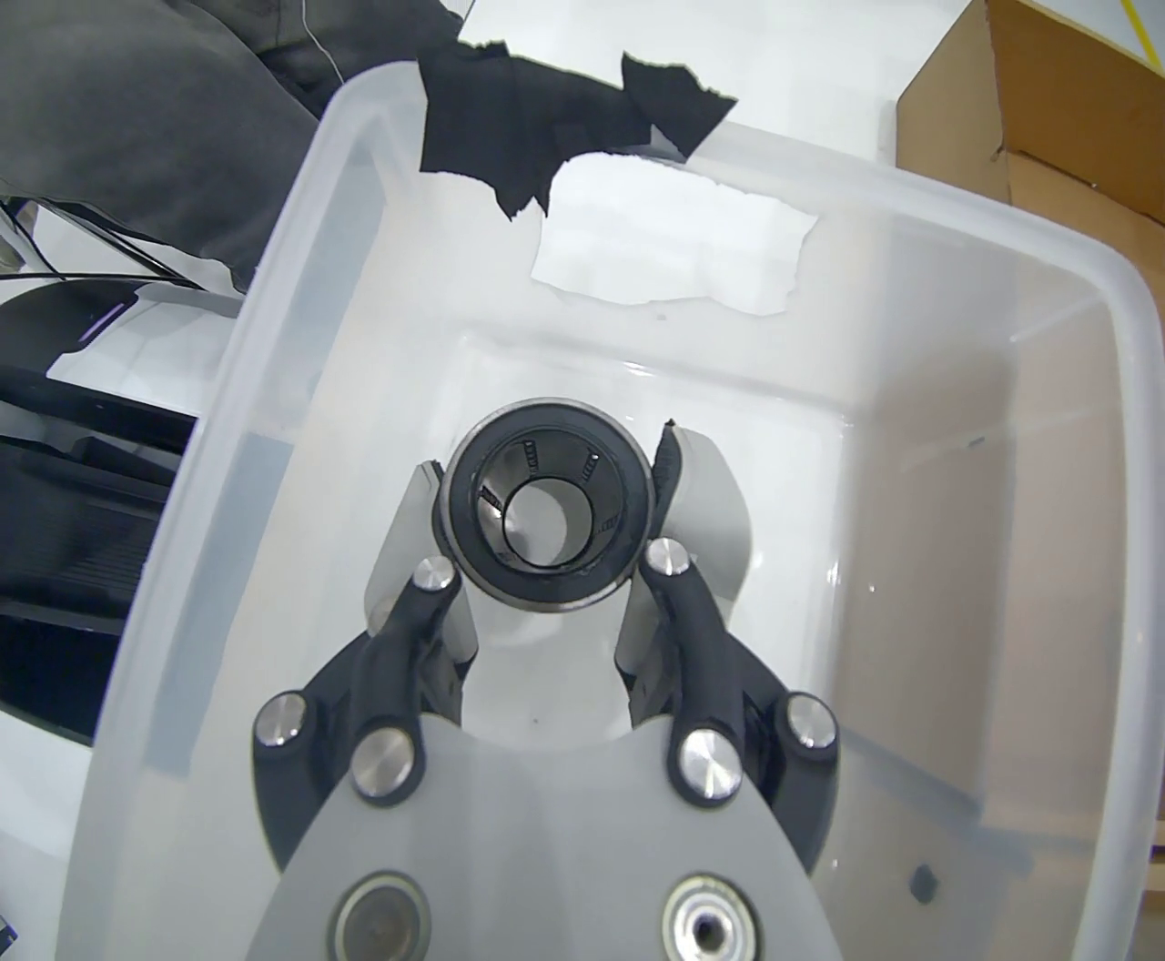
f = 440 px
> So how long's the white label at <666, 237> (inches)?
3
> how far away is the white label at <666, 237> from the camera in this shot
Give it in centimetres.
12
